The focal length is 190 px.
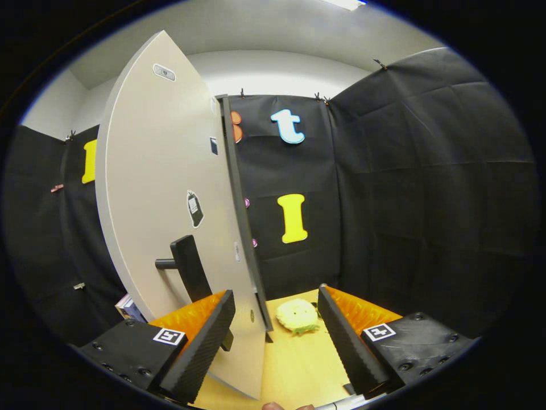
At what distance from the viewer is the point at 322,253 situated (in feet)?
3.574

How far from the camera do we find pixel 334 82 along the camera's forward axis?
1071 mm

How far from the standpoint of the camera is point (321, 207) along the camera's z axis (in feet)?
3.499

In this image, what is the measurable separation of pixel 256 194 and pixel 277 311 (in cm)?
64.5

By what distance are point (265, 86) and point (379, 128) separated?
2.439 feet

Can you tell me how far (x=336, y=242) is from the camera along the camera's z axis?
1110 millimetres

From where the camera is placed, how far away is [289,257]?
1034 millimetres

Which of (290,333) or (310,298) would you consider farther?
(310,298)

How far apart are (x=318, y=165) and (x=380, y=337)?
1069 mm

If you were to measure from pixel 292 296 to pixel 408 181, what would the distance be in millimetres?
848

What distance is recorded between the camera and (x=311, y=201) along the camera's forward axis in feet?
3.438

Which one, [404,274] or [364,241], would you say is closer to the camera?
[404,274]

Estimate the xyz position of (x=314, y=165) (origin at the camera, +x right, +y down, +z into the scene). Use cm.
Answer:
(23.7, -26.0, 104.0)

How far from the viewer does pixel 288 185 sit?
100.6 cm

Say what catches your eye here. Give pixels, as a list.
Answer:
- pale grey flat-panel cabinet door (161, 187)
- white ceiling (257, 29)

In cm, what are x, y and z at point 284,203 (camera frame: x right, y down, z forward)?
(6.0, -1.3, 100.5)

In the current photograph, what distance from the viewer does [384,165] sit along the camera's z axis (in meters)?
0.761

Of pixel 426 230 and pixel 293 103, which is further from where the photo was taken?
pixel 293 103
